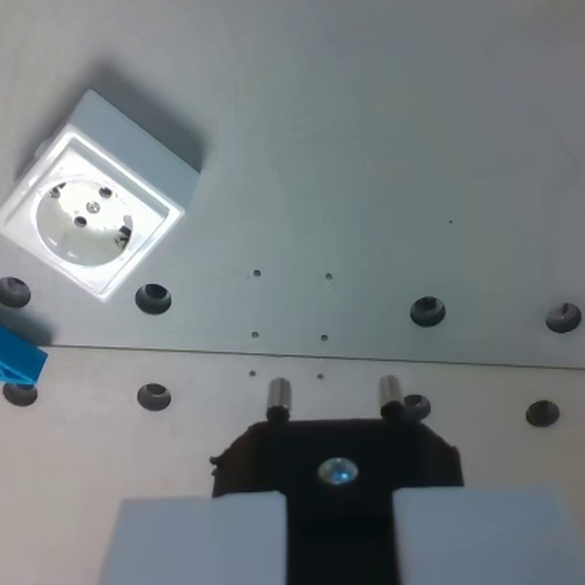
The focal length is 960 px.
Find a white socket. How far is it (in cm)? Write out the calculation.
Position in the image: (88, 212)
Endpoints: (49, 263), (148, 134)
Apparent span = √((148 - 49)² + (263 - 134)²) = 163 px
Actual span ≈ 7.0 cm
Depth = focal length × actual span / apparent span = 960 × 7.0 / 163 = 41.2 cm
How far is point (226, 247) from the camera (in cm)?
45.9
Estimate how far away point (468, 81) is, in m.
0.42
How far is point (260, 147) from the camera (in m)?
0.44
